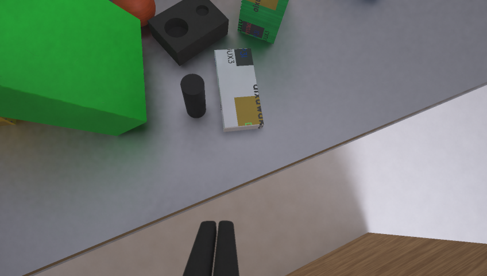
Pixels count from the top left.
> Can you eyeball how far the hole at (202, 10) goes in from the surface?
0.5 cm.
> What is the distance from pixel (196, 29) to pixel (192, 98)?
9.3 cm.
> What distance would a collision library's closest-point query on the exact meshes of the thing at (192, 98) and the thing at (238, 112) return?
1.5 cm.
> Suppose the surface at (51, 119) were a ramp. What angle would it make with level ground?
90 degrees.
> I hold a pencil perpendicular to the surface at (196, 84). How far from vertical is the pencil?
0 degrees.
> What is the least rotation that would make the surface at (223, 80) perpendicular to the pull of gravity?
0 degrees.
